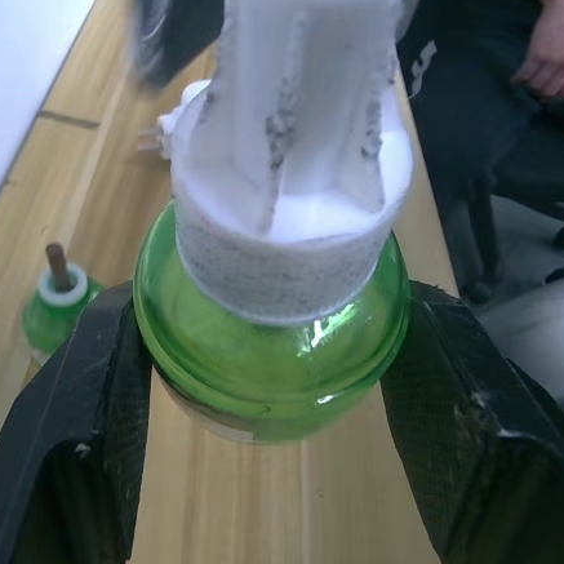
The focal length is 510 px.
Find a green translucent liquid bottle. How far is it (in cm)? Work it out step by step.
Location: (256, 382)
Edges: (136, 311), (396, 350)
Size in pixels = sqrt((396 - 136)^2 + (350 - 311)^2) = 263 px
Actual size ≈ 3.8 cm
Depth = focal length * actual size / size in pixels = 510 * 3.8 / 263 = 7.4 cm
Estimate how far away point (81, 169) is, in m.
0.337
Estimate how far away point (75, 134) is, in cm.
35.7
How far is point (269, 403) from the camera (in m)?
0.068
